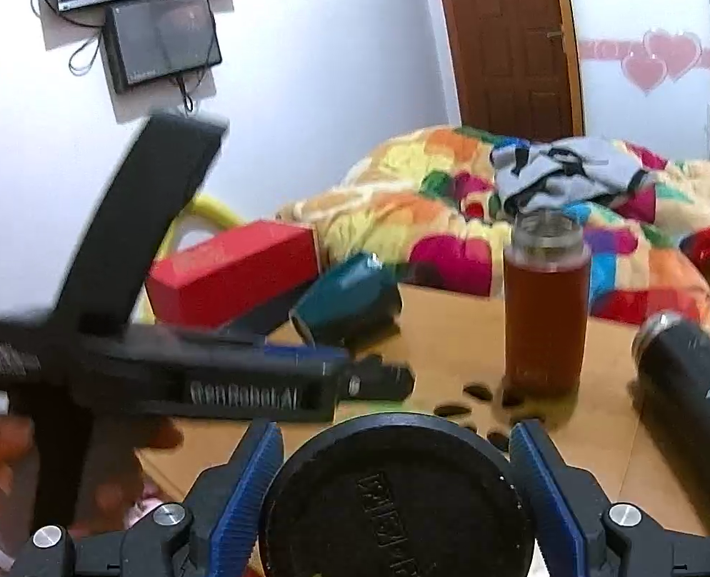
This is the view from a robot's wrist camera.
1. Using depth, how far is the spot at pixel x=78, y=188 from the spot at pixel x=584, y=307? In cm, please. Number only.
136.6
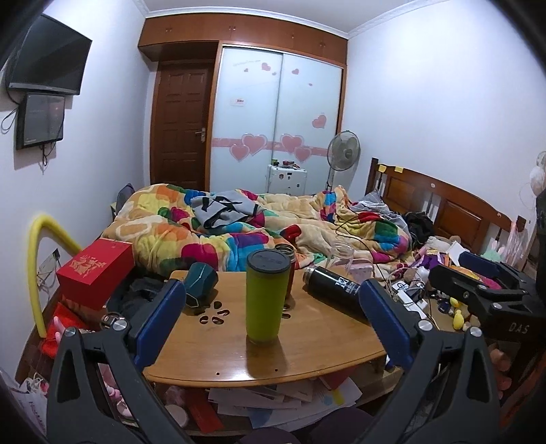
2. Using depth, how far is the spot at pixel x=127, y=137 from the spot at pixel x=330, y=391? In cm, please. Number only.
275.8
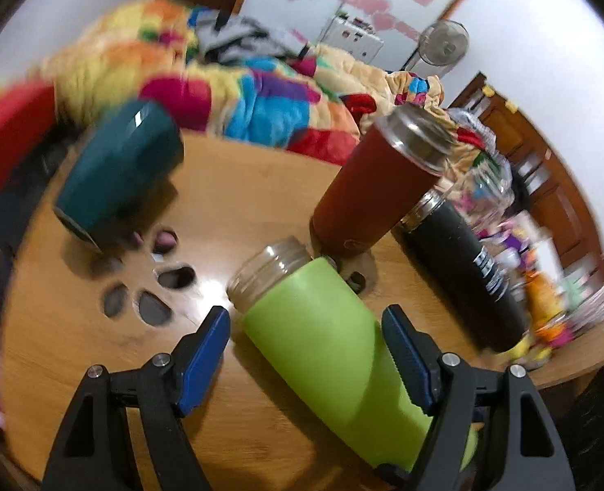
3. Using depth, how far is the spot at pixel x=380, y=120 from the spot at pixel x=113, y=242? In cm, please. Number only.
19.8
